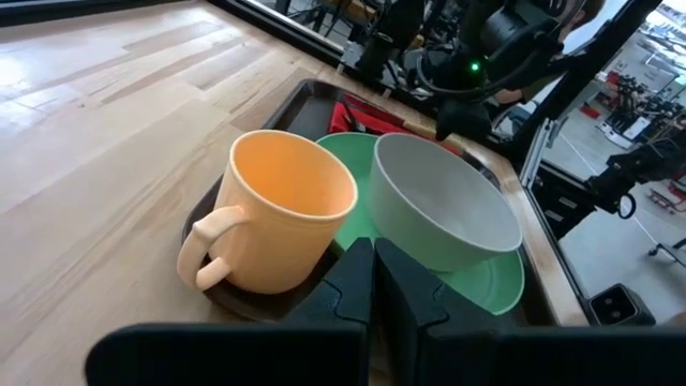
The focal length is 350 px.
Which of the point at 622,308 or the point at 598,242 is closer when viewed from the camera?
the point at 622,308

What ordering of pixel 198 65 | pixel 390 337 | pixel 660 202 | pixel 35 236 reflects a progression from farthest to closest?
pixel 660 202
pixel 198 65
pixel 35 236
pixel 390 337

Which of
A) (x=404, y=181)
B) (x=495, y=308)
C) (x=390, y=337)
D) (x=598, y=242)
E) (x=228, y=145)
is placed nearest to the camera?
(x=390, y=337)

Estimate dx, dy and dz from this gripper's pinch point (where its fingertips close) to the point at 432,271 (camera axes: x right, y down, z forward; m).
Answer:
(0.079, 0.059, 0.246)

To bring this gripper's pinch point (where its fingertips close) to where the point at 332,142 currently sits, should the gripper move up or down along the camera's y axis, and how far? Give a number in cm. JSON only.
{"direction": "up", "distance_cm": 8.2}

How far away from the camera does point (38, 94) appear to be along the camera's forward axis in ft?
1.001

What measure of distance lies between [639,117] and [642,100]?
196mm

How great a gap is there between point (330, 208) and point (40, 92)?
0.286 meters

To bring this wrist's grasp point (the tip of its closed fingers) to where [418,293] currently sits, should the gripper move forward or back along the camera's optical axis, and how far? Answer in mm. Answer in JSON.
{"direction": "back", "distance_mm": 40}

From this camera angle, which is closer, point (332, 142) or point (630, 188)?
point (332, 142)

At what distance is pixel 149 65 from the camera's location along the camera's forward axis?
420 mm

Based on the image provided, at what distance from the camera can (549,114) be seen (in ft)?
2.302

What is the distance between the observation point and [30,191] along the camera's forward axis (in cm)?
23.5

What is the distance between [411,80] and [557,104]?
404 mm

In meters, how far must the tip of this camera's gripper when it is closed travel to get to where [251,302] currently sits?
0.157

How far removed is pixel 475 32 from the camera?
0.415 m

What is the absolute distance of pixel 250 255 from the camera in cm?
22.1

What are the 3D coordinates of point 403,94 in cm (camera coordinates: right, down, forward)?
(12.2, -21.2, 72.8)

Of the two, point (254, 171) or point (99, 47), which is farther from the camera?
point (99, 47)

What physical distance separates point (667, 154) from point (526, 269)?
522mm

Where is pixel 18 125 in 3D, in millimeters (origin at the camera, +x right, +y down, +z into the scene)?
(-258, -55, 271)

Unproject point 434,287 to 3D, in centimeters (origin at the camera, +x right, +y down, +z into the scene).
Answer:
(1.9, 1.9, 7.3)

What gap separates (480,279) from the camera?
35.7 cm

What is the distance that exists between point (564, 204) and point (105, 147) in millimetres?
877

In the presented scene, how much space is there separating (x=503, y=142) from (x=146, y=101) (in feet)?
2.252

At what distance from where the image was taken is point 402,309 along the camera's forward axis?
70 millimetres

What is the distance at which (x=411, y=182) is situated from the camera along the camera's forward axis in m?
0.428
